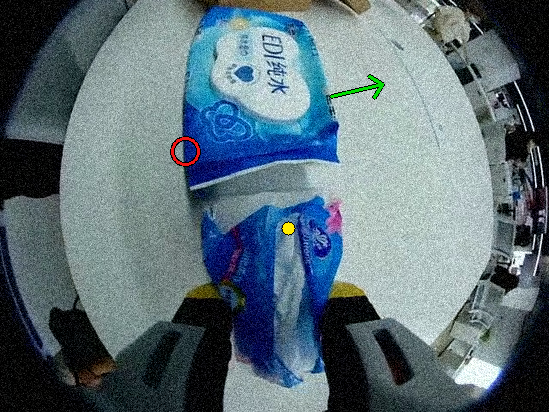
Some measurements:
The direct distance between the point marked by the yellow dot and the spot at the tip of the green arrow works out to 25 centimeters.
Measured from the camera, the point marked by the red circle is 9 centimeters away.
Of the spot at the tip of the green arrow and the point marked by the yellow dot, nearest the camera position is the point marked by the yellow dot.
